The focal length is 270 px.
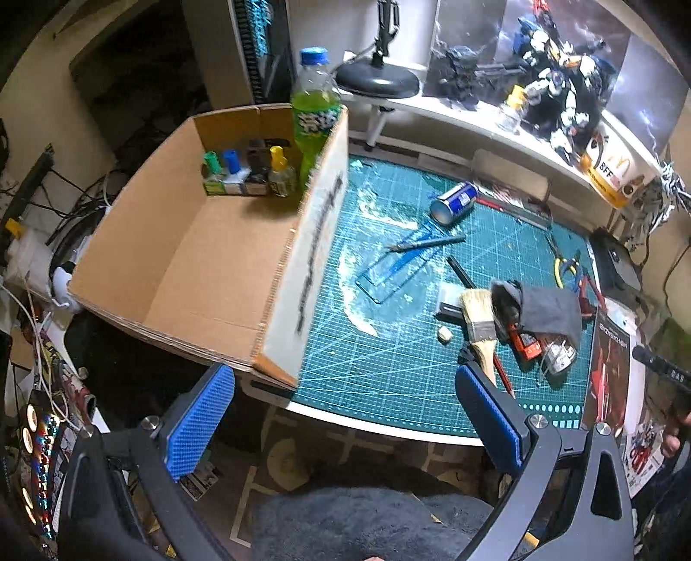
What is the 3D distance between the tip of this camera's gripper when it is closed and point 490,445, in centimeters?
8.1

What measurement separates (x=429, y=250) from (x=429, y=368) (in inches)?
7.02

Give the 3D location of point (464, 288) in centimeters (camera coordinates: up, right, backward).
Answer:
(0.1, 17.2, -35.4)

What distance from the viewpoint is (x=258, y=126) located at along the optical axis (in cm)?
34.7

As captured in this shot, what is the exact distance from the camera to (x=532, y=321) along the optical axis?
295mm

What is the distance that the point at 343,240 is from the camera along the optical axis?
39.4 cm

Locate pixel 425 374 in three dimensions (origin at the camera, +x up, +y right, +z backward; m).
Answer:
(-0.107, 0.102, -0.313)

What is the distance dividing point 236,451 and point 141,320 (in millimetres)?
827

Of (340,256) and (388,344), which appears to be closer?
(388,344)

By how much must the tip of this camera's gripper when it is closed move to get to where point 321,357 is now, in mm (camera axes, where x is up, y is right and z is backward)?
(-49, -29, -189)

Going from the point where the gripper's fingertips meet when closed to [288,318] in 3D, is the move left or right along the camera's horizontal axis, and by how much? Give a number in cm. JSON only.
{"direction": "left", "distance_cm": 4.7}

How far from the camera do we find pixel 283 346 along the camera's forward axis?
0.217 m

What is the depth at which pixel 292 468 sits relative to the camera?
33.94 inches

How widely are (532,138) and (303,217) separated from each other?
1.509ft

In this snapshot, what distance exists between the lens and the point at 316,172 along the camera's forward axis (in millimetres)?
232

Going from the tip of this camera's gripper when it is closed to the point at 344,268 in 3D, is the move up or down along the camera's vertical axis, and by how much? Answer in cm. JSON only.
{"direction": "up", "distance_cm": 6.4}

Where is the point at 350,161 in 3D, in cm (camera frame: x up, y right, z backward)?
(24.9, 1.2, -47.6)

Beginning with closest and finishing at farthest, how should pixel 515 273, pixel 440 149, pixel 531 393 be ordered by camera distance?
pixel 531 393, pixel 515 273, pixel 440 149

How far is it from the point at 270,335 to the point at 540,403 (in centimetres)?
38.5

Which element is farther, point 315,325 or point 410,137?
point 410,137

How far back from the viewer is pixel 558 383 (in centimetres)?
30.1

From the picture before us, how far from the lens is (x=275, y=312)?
18.3 cm

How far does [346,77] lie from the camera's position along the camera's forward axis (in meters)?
0.339

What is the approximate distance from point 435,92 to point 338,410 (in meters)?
0.504

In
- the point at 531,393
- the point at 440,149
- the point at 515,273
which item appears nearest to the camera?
the point at 531,393

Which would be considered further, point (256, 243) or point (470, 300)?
point (256, 243)

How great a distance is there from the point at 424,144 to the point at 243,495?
1311mm
